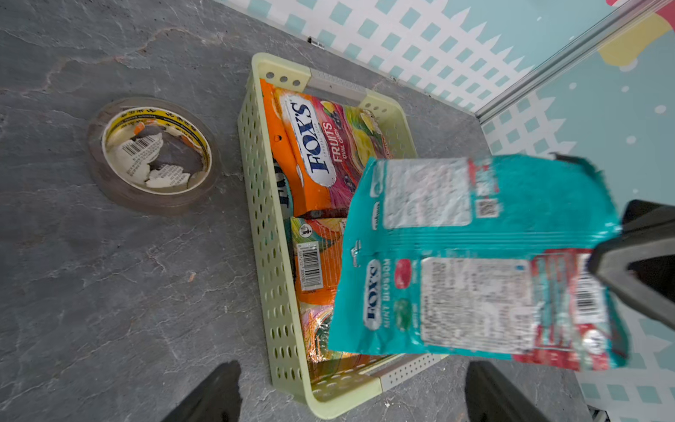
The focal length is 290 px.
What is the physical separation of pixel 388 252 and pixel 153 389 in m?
0.196

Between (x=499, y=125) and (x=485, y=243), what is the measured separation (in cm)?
79.7

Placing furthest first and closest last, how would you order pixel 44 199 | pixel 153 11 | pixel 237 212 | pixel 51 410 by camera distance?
pixel 153 11, pixel 237 212, pixel 44 199, pixel 51 410

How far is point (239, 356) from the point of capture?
251mm

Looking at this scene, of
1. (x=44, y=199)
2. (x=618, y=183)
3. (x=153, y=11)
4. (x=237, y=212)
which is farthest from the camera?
(x=618, y=183)

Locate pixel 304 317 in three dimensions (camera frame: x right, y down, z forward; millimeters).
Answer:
(-26, 82, 234)

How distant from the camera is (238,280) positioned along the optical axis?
27.4 centimetres

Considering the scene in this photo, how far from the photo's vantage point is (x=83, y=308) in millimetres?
210

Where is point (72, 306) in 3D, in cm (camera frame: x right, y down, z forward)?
(-18.4, 6.3, 20.7)

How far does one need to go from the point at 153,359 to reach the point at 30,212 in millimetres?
131

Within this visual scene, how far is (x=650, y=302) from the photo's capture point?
5.85 inches

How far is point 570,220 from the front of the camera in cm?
15.7

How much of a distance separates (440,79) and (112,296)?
714 mm

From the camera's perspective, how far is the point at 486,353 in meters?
0.156

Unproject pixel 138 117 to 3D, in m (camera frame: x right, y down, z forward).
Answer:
(-0.176, -0.077, 0.264)

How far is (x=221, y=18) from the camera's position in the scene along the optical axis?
38.2cm

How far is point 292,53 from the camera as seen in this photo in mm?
437

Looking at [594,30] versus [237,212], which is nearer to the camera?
[237,212]

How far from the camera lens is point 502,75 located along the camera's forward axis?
71.2 centimetres

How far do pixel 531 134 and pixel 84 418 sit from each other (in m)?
0.936

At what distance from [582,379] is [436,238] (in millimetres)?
753

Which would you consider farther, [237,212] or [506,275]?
[237,212]

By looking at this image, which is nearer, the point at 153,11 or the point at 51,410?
the point at 51,410
